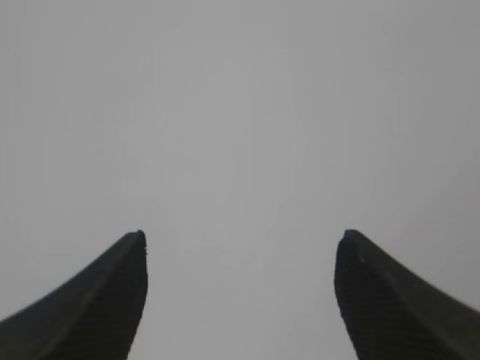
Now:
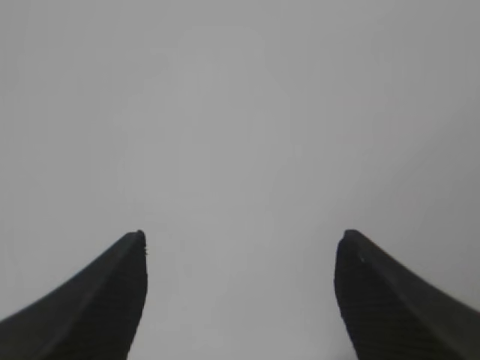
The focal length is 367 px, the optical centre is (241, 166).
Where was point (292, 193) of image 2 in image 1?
[354, 214]
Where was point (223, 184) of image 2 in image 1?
[267, 205]
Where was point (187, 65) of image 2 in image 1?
[220, 64]
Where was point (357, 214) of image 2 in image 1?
[442, 239]
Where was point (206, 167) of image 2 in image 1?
[247, 184]
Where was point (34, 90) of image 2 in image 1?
[50, 102]
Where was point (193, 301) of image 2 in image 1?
[235, 348]
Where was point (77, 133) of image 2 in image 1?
[98, 149]
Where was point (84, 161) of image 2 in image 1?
[106, 182]
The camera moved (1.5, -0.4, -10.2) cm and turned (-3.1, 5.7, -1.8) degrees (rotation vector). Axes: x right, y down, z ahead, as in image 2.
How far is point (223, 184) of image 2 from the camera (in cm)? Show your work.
Match in image 1: (267, 205)
Lens distortion: small
Corrected for the turn = (267, 205) rotated by (3.1, -5.7, 1.8) degrees = (229, 185)
Disparity in x = 229 - 223 = 6 px, too small to triangulate
Depth ≈ 59.0 cm
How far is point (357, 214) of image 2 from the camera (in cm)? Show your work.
Match in image 1: (442, 239)
Lens distortion: small
Corrected for the turn = (442, 239) rotated by (3.1, -5.7, 1.8) degrees = (393, 221)
Disparity in x = 393 - 357 = 36 px
Pixels from centre = 393 - 241 = 152 px
Depth = (focal length * move right - pixels from centre * move ahead) / disparity = (367 * 1.5 - 152 * (-10.2)) / 36 = (550.5 - (-1550.4)) / 36 = 2100.9 / 36 = 58.4 cm
